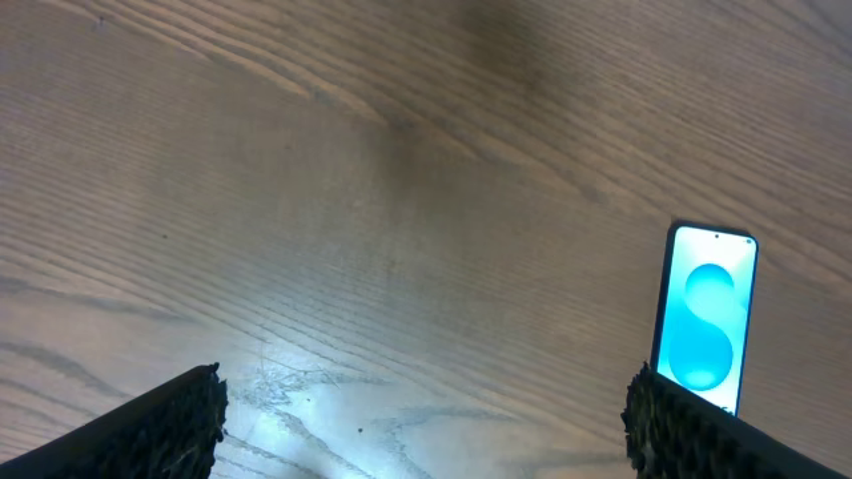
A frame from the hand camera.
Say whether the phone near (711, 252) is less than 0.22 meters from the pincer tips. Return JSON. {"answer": false}
